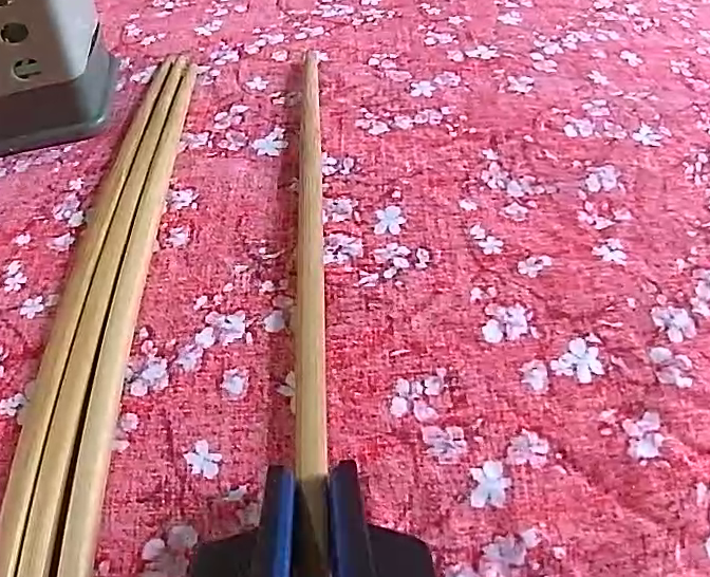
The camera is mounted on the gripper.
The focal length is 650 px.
Please tell me the depth of the spot at (12, 209) as seen from the camera.
Answer:
The spot at (12, 209) has a depth from the camera of 190 millimeters.
the spot at (584, 175) vs the spot at (198, 310), which is further away
Answer:
As for the spot at (584, 175) and the spot at (198, 310), the farther away is the spot at (584, 175).
Work out how far the spot at (468, 552) is from the camera's viewpoint.
Answer:
The spot at (468, 552) appears at a camera distance of 122 millimeters.
Please report the distance between the lens and the spot at (390, 504).
Answer:
Along the camera's viewing axis, the spot at (390, 504) is 129 millimeters out.
I want to know how far the spot at (386, 188) is from the camera.
Answer:
The spot at (386, 188) lies at roughly 194 millimeters from the camera.
In the actual world, the spot at (12, 209) is how far from the spot at (198, 310)?
Answer:
The direct distance between the spot at (12, 209) and the spot at (198, 310) works out to 82 millimeters.
Quick one: depth of the spot at (594, 458)?
Answer:
The spot at (594, 458) lies at roughly 135 millimeters from the camera.
Compute the norm of the vector from the spot at (390, 504) to the spot at (584, 175).
Answer:
The spot at (584, 175) lies at a distance from the spot at (390, 504) of about 126 millimeters.
